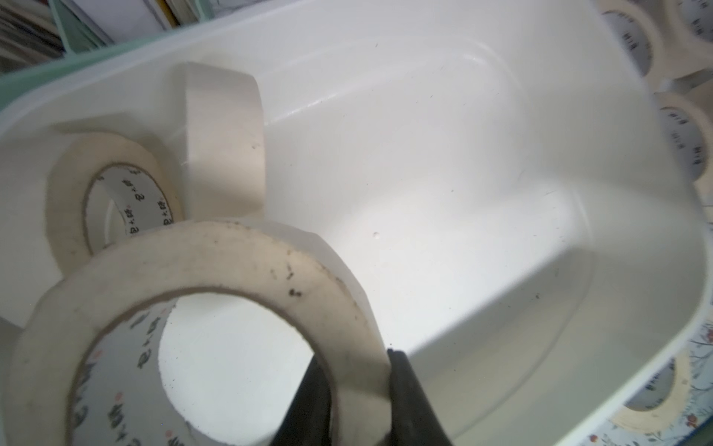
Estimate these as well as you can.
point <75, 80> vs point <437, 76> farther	point <437, 76>
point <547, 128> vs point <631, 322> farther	point <547, 128>
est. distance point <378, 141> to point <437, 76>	99 mm
